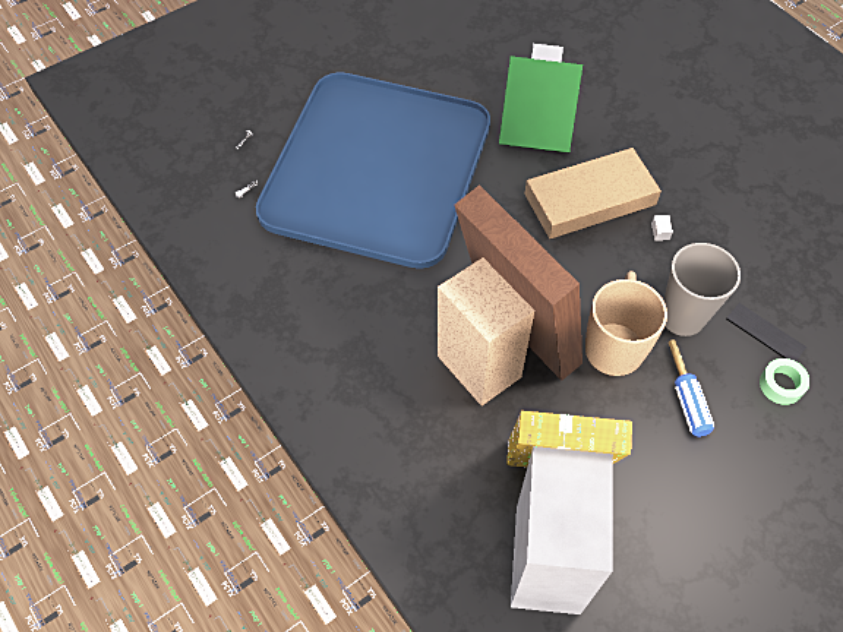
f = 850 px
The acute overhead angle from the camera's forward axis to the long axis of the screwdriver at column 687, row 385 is 8 degrees.
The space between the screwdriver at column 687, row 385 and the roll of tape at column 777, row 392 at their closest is 3.0 inches.
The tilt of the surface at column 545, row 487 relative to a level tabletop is 0 degrees.
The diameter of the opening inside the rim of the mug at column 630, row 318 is 3.0 inches.
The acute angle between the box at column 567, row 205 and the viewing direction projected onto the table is 70 degrees.
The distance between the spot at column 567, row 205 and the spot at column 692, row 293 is 8.8 inches.
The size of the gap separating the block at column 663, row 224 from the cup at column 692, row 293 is 3.3 inches.
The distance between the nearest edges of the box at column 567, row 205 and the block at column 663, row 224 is 1.0 inches.
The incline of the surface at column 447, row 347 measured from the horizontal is 90 degrees.
